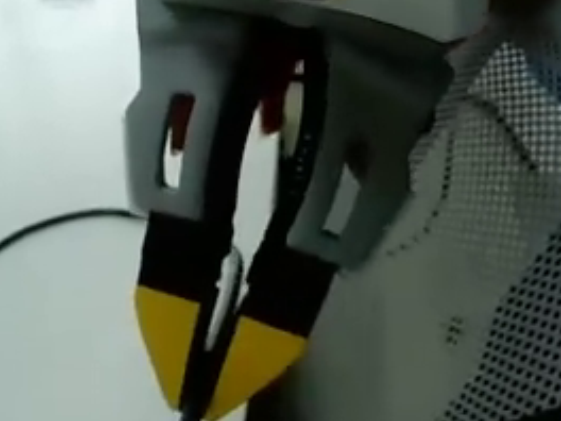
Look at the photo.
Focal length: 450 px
Would you say pixel 249,183 sits under 70 centimetres away from the camera? Answer: yes
Of the two, pixel 103,177 and pixel 126,64, which is closest to the camera? Answer in a sentence. Answer: It's pixel 103,177.
how much deeper in the frame is pixel 45,122 than pixel 115,364
Give it in centimetres. Tell me briefly. Answer: By about 24.2 centimetres.
Say the depth of pixel 71,415. Give it in centimetres. Tell me briefly. Answer: 21.2 centimetres, roughly.
Where along the depth axis is pixel 319,200, counting from the camera? Give it in centimetres. Answer in a sentence. Answer: I'd estimate 11.8 centimetres.
Give me the direct distance from pixel 103,177 to pixel 249,183. Give it in centimetres. Tell me briefly. Answer: Close to 13.5 centimetres.
